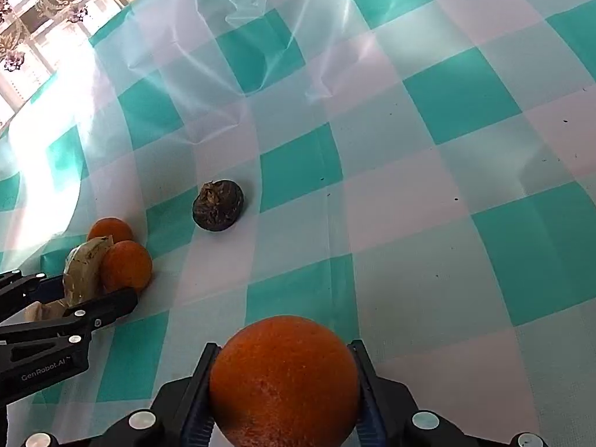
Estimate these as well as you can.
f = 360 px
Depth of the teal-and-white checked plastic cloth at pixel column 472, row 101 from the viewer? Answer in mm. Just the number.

166

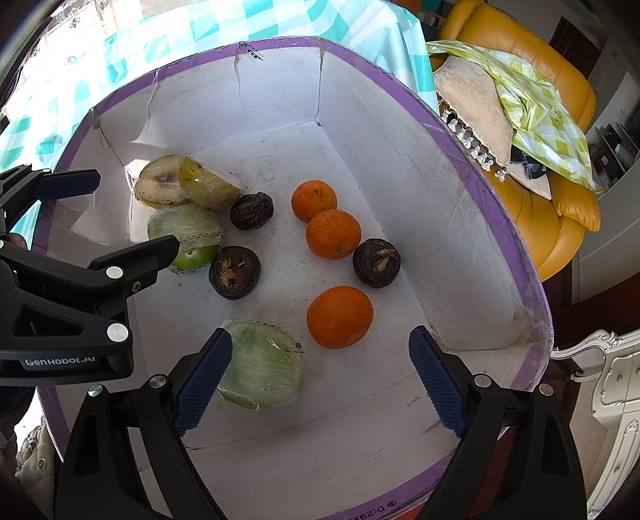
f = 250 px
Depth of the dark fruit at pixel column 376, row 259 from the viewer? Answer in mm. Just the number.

180

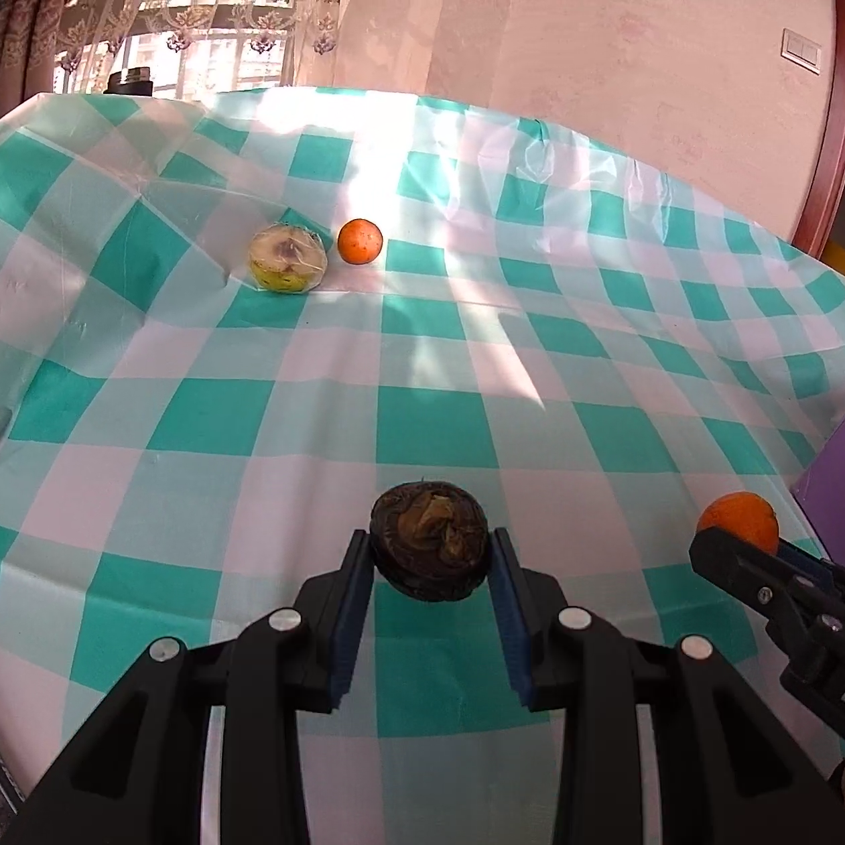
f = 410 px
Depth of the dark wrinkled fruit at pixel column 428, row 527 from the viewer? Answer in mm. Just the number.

109

